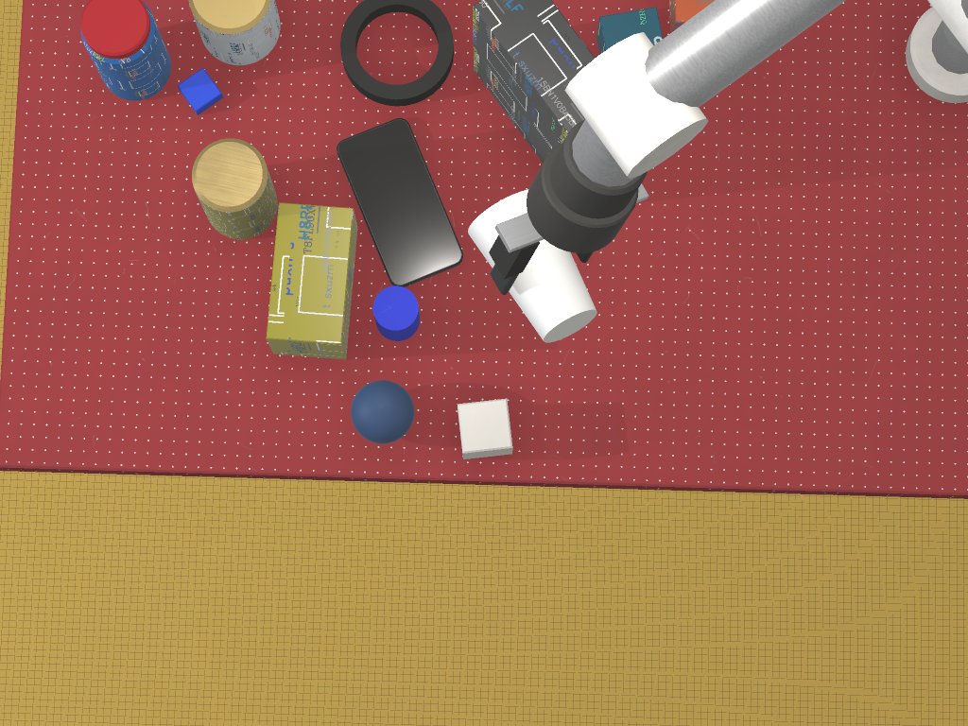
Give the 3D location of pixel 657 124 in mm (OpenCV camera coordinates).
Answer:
(117, -162, 1833)

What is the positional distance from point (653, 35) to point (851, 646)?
970 millimetres

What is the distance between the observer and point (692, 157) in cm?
248.0

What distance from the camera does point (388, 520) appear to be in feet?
10.330

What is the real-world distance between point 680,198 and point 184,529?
3.023ft

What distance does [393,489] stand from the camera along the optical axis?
315.4cm

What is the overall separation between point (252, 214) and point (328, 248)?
0.073 m

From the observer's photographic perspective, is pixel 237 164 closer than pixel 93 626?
Yes

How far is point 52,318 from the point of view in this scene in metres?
2.456

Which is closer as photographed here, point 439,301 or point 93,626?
point 439,301

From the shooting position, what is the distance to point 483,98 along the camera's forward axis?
8.168 feet

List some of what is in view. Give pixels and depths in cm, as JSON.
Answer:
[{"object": "box", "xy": [312, 281], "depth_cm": 237.8}, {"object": "block", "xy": [200, 91], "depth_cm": 247.4}]

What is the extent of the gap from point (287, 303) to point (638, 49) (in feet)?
2.026

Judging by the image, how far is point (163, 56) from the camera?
7.980 ft

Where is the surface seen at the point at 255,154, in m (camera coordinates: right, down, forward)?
(-0.199, -0.181, 2.356)

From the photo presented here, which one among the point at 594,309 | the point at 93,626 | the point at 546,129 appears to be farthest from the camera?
the point at 93,626

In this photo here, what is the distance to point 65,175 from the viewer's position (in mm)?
2478

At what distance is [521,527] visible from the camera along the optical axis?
3.147m
